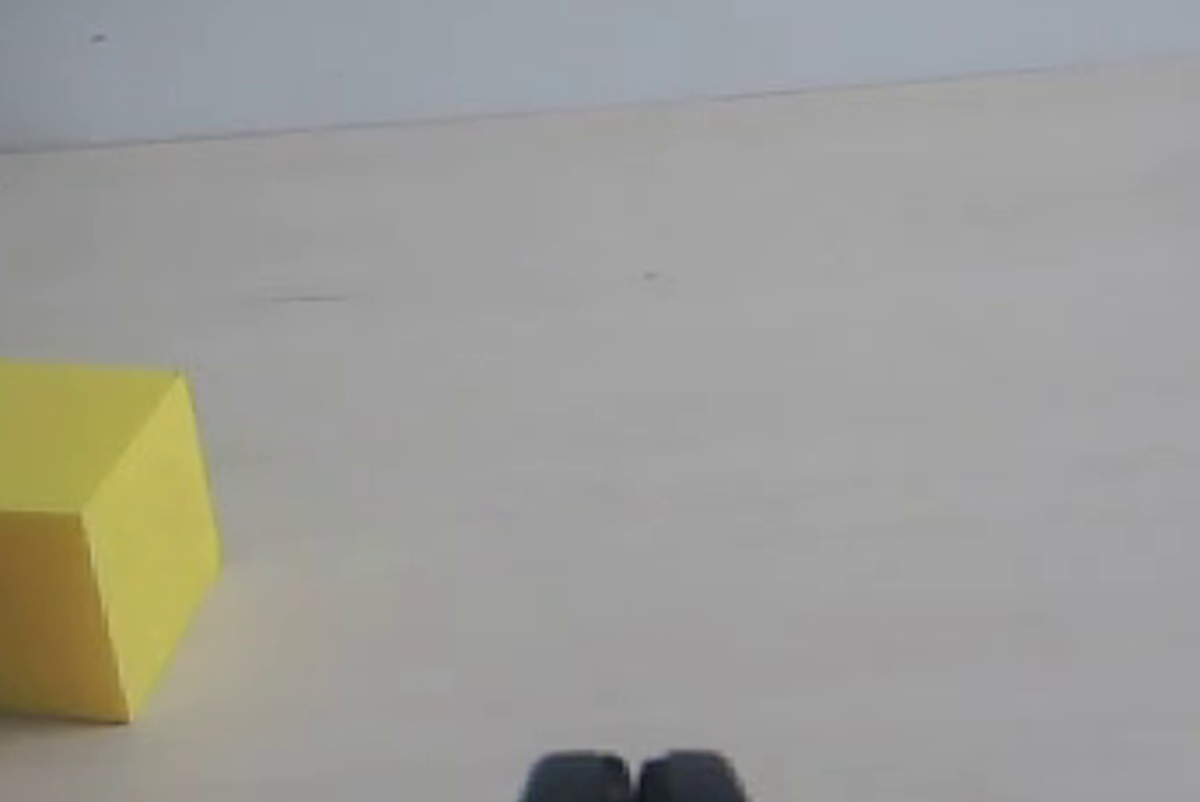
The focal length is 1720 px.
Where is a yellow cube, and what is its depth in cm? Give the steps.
Position in the image: (29, 530)
Edges: (10, 710), (34, 361)
Apparent span = √((34 − 10)² + (710 − 361)²) = 350 px
True span ≈ 8.0 cm
Depth = focal length × true span / apparent span = 1720 × 8.0 / 350 = 39.3 cm
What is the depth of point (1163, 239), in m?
0.58
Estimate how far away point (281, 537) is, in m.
0.45
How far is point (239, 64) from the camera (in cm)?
66.2
